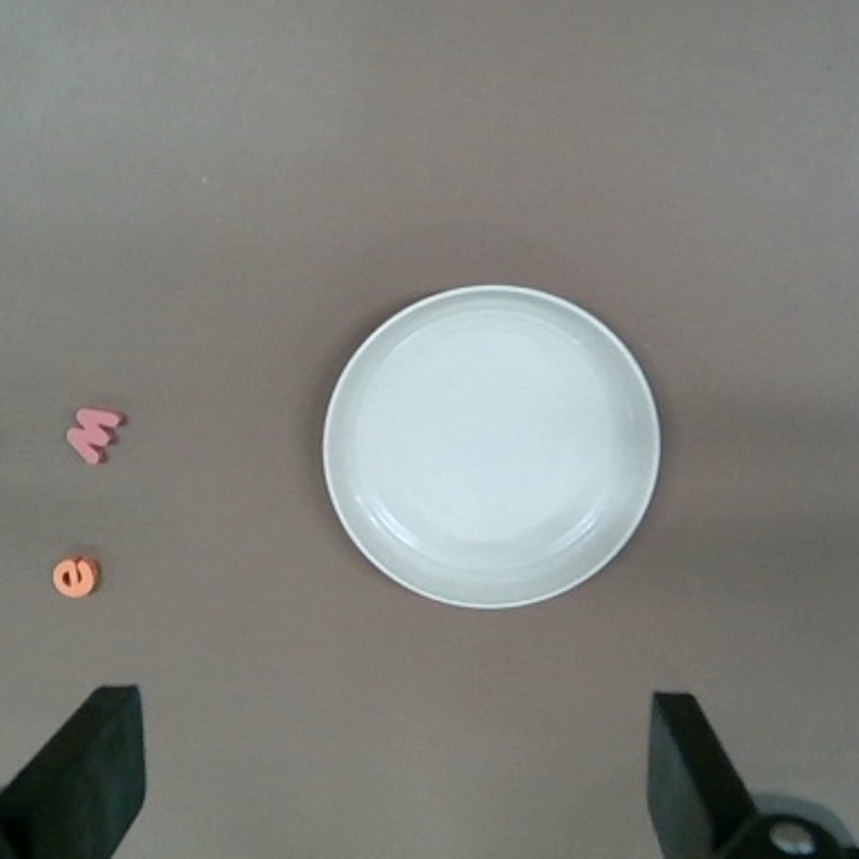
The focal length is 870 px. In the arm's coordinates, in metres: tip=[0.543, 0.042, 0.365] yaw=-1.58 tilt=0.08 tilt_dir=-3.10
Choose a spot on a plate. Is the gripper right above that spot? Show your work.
Plate: pixel (491, 418)
Spot straight below the gripper: (434, 382)
Error right in the image ≈ 0.034 m
Error up in the image ≈ -0.024 m
Image right, in the arm's axes = (cos(yaw), sin(yaw)) = (cos(-1.58), sin(-1.58)) = (-0.009, -1.000)
Image up, in the arm's axes = (-sin(yaw), cos(yaw)) = (1.000, -0.009)
Move = error right * image right + error up * image up = 0.034 * (-0.009, -1.000) + (-0.024) * (1.000, -0.009) = (-0.024, -0.034) m
New position = tip + move = (0.543, 0.042) + (-0.024, -0.034) = (0.519, 0.008) m
Length of the move = sqrt((-0.024)^2 + (-0.034)^2) = 0.042 m
Lined up (within 0.02 m)? 0.042 >= 0.02, so no
